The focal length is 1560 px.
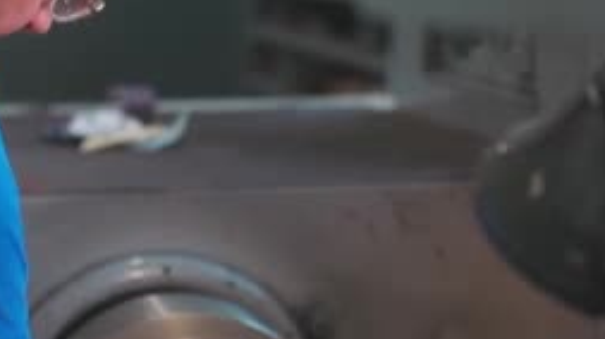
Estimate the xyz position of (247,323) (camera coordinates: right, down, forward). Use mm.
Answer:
(-43, 121, 1220)

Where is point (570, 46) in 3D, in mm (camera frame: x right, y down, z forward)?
(93, -42, 549)

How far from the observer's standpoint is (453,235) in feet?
4.38

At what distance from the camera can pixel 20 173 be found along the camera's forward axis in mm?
1384

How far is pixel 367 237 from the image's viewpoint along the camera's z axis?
1324 mm

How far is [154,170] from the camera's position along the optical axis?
140 cm

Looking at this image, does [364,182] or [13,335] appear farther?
[364,182]

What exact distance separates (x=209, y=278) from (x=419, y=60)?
0.59 metres

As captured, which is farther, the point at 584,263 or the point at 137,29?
the point at 137,29

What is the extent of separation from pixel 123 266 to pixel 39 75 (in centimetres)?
353

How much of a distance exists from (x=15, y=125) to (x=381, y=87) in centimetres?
180

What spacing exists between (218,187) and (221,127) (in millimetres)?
405

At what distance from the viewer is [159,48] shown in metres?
4.97

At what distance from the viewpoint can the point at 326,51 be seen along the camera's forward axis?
4.01 meters

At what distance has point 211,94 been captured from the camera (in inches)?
200

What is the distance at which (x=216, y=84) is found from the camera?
512cm

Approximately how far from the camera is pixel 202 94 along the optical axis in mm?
5085

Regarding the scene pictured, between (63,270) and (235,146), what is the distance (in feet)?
1.08

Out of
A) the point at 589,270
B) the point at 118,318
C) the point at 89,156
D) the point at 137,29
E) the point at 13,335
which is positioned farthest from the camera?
the point at 137,29

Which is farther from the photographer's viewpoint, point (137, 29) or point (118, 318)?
point (137, 29)

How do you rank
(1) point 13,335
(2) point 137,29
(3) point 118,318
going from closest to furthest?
(1) point 13,335 → (3) point 118,318 → (2) point 137,29

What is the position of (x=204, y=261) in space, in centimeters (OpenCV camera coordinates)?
(-8, 8, 129)

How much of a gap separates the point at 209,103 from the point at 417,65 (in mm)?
273
